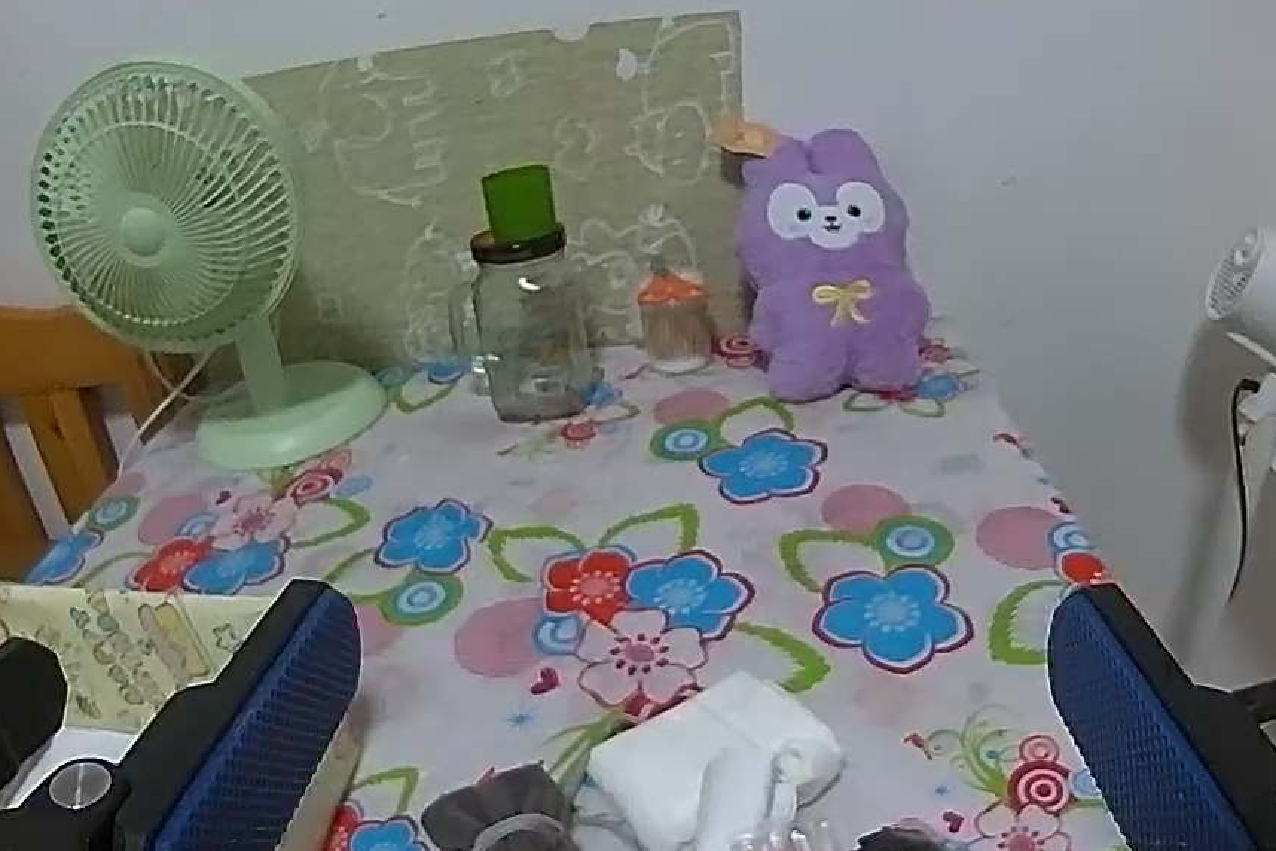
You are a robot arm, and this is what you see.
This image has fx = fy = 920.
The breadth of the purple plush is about twelve centimetres.
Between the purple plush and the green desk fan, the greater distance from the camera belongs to the purple plush.
